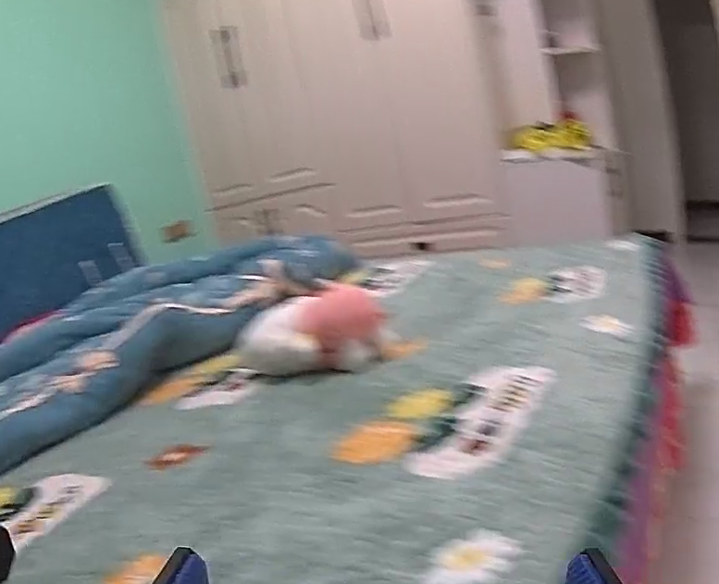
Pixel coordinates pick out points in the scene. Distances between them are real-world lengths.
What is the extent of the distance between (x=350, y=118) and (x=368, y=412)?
2019 millimetres

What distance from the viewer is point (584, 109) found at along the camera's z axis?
2480 millimetres

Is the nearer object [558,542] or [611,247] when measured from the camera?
[558,542]

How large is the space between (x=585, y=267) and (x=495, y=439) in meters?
0.74

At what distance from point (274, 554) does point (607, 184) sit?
209.6 cm

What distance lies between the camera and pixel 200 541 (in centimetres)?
52.8

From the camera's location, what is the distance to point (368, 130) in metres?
2.49

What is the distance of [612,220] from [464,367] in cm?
166.9

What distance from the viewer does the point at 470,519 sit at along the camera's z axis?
45.0 centimetres

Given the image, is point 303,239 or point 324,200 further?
point 324,200

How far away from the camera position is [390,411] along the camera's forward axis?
712 millimetres

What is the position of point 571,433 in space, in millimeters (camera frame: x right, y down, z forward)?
(221, 141, 553)

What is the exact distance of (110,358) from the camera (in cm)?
106.5

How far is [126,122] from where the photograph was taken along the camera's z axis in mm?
2650

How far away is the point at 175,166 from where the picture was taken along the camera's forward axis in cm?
291.2

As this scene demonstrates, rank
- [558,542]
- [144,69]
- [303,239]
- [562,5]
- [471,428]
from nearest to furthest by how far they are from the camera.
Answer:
[558,542] → [471,428] → [303,239] → [562,5] → [144,69]

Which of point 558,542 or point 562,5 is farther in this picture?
point 562,5

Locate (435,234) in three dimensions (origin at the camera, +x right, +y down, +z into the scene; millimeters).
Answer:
(327, -255, 2485)

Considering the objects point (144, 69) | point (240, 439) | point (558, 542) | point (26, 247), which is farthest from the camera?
point (144, 69)

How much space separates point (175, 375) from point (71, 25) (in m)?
2.20

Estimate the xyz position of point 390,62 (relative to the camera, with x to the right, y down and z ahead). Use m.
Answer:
(0.125, -1.000, 2.333)

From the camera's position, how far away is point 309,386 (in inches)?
34.60

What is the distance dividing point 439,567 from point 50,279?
224.7cm
